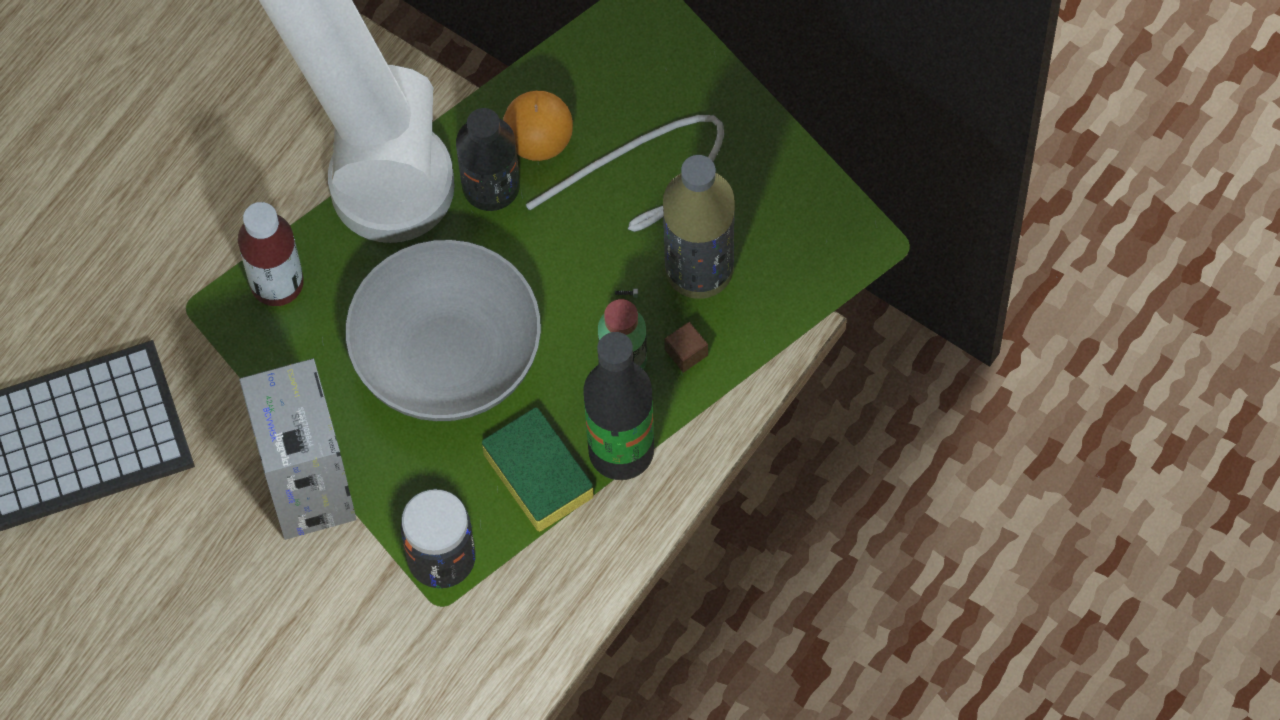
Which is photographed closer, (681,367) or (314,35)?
(314,35)

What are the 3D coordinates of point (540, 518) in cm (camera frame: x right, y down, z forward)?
(-8.9, 14.2, 333.7)

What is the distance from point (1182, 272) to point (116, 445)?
1.379 m

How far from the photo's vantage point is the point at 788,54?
3.842 metres

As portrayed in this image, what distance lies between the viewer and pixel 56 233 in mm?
3494

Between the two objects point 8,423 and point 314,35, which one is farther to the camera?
point 8,423

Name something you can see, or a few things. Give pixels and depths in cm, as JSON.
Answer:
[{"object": "cube", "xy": [686, 347], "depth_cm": 340.4}, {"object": "bottle", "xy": [698, 230], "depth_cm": 332.2}]

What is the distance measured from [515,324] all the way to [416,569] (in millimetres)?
259

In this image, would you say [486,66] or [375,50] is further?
[486,66]

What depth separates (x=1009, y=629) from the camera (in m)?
4.052

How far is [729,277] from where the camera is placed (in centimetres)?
345.0

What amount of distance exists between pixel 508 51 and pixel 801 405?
54.3 centimetres

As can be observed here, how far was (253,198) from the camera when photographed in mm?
3505

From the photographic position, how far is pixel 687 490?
337.9 cm

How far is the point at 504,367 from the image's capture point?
11.213 ft

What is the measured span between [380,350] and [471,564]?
0.750 ft

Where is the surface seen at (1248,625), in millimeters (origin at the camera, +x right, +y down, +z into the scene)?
(660, 288, 4049)

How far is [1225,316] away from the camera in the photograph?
4195mm
